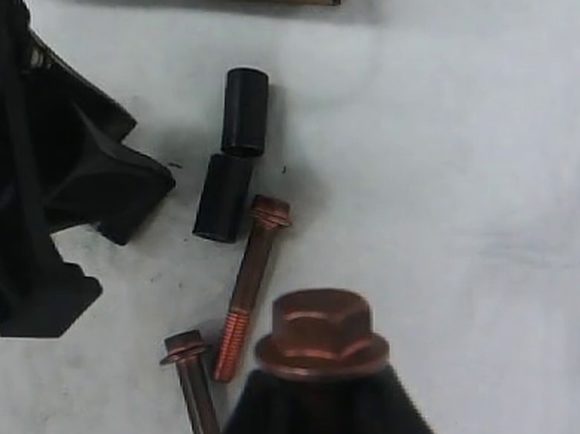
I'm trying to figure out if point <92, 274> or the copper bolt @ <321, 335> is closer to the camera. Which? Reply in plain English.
Of point <92, 274> and the copper bolt @ <321, 335>, the one in front from the camera's view is the copper bolt @ <321, 335>.

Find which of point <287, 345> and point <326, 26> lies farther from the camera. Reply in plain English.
Of point <287, 345> and point <326, 26>, the one farther from the camera is point <326, 26>.

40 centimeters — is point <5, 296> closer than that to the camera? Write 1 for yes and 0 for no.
1

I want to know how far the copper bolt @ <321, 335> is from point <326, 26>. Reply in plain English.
The Euclidean distance from the copper bolt @ <321, 335> to point <326, 26> measures 23 centimeters.

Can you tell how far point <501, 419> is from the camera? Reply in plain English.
From the lens, point <501, 419> is about 27 centimeters away.

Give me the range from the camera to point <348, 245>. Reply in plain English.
The distance from the camera to point <348, 245> is 29 centimeters.

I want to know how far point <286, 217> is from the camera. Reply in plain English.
As far as I can tell, point <286, 217> is 29 centimeters from the camera.

